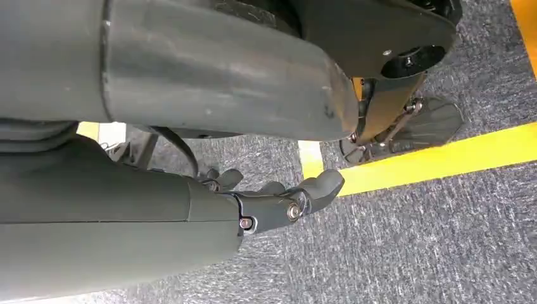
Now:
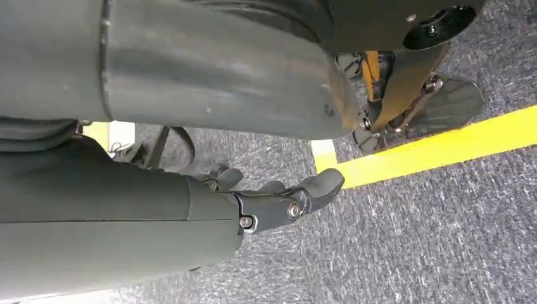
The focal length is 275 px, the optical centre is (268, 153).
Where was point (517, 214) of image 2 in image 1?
[489, 230]
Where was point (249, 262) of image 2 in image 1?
[234, 265]
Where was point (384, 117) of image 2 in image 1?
[368, 132]
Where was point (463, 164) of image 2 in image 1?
[442, 180]
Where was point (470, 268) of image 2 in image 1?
[444, 280]
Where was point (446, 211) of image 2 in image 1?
[424, 224]
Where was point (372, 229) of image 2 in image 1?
[354, 238]
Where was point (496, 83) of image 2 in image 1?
[475, 105]
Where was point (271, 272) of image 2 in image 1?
[255, 275]
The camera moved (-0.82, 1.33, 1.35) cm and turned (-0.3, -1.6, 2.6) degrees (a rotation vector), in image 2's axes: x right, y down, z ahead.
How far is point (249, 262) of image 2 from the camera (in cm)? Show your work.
In image 1: (234, 265)
Lens distortion: small
Corrected for the turn = (234, 265) rotated by (0.3, 1.6, -2.6) degrees = (247, 264)
Disparity in x = 247 − 249 = -2 px, too small to triangulate
Estimated depth ≈ 82.2 cm
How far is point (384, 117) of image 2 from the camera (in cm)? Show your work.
In image 1: (368, 132)
Lens distortion: small
Corrected for the turn = (368, 132) rotated by (0.3, 1.6, -2.6) degrees = (376, 126)
Disparity in y = 126 − 117 = 9 px, too small to triangulate
Estimated depth ≈ 42.9 cm
